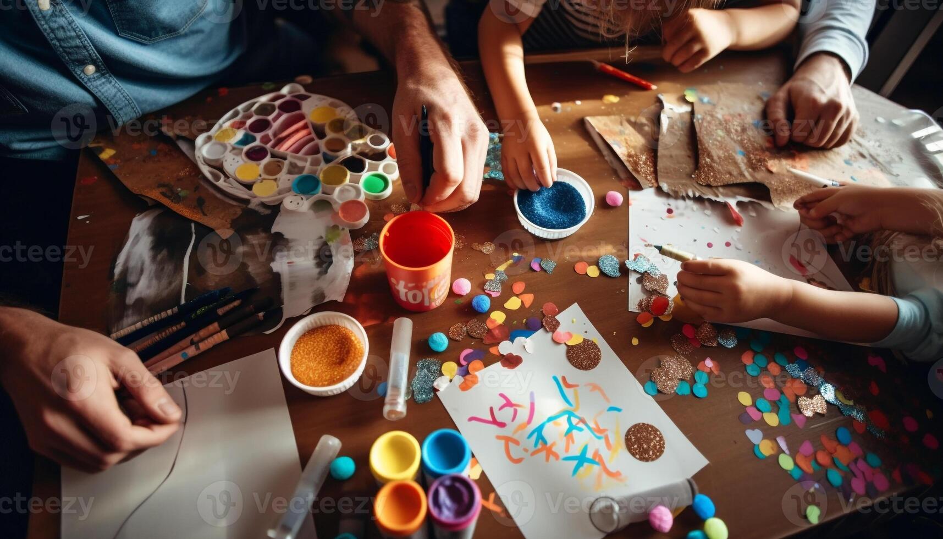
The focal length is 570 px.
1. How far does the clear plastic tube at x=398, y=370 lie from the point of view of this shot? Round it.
roughly 0.51 m
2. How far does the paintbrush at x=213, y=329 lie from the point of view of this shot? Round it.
roughly 0.52 m
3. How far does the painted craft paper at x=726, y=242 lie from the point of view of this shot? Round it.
roughly 0.62 m
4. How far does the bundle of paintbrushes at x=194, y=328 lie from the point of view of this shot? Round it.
roughly 0.52 m
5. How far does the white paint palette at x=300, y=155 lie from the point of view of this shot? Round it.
roughly 0.64 m
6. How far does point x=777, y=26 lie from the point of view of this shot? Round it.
roughly 0.80 m
